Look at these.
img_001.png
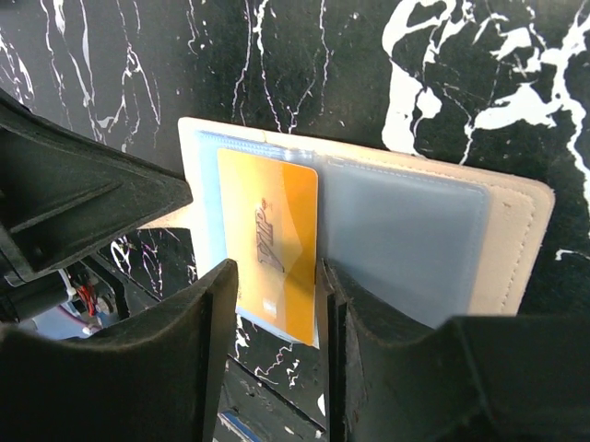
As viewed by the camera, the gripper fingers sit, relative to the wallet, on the left.
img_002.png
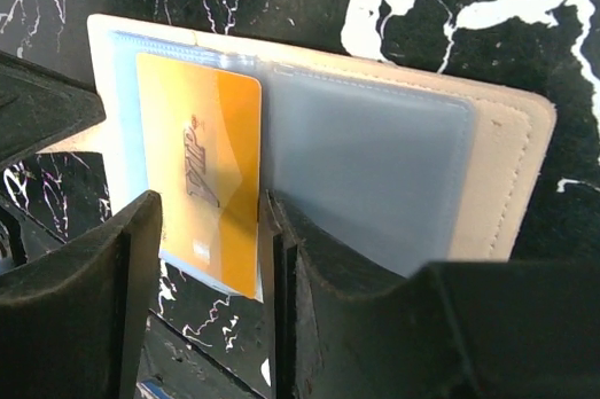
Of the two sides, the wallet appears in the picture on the right.
